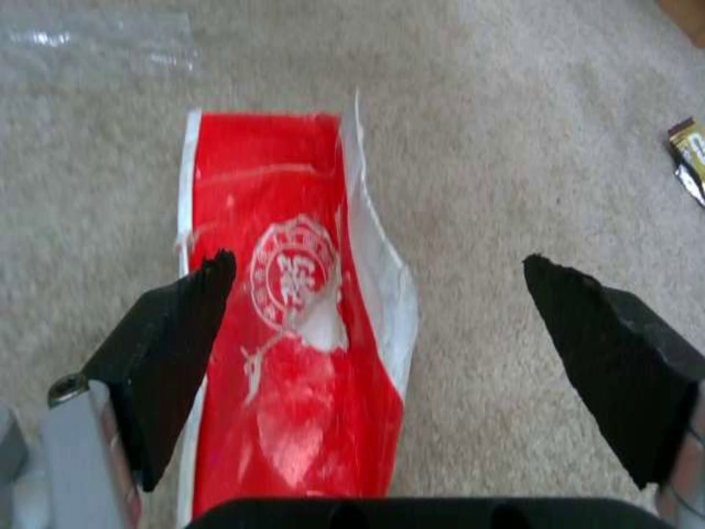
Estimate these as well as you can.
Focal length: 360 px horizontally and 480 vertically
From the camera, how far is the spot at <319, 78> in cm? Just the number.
26.5
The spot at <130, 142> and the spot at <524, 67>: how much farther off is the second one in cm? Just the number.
19.4
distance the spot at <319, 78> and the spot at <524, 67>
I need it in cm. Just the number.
25.1
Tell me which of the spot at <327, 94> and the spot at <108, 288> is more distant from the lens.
spot at <327, 94>
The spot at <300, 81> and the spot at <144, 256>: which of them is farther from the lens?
spot at <300, 81>
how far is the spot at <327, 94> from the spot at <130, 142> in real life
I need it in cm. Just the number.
12.9
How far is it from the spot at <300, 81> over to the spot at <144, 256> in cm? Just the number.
14.4
